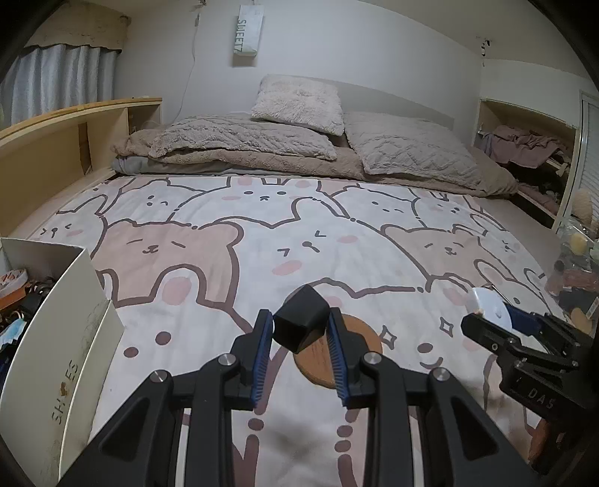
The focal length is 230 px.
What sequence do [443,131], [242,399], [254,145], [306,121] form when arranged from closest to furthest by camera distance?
[242,399] → [254,145] → [306,121] → [443,131]

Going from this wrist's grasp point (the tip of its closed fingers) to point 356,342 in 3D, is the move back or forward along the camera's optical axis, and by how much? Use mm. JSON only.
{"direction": "back", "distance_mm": 39}

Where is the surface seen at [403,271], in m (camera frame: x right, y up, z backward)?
(0.178, -0.024, -0.357)

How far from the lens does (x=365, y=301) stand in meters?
0.294

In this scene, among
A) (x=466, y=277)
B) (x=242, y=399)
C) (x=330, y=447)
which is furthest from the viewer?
(x=466, y=277)

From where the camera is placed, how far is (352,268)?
353mm

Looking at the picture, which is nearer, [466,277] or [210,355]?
[210,355]

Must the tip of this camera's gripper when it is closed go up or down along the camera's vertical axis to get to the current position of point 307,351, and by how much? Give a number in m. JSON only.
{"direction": "down", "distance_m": 0.061}

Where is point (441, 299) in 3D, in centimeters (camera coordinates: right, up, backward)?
(22.3, -6.5, -30.3)

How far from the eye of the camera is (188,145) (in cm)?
63.8

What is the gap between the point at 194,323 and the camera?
24.5 centimetres

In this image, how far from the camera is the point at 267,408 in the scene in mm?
173

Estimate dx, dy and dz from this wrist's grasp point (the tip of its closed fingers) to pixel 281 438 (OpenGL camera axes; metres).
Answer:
(-0.013, -0.117, -0.018)

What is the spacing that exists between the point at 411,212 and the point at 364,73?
886 millimetres

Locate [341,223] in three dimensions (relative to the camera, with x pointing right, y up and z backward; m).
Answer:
(0.092, 0.069, -0.468)

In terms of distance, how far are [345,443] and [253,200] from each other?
0.508 meters

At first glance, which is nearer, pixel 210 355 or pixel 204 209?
pixel 210 355

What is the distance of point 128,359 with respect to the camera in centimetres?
18.2

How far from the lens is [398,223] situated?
1.652ft

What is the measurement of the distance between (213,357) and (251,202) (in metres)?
0.391

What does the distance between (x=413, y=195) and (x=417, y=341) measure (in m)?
0.604

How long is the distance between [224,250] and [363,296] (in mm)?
232

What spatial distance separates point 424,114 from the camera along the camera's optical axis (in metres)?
1.011

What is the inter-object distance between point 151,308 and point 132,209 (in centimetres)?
34.0

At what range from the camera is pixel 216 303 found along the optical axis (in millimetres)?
275

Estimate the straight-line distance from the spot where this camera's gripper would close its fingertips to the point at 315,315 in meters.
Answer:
0.024

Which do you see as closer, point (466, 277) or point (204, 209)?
point (466, 277)
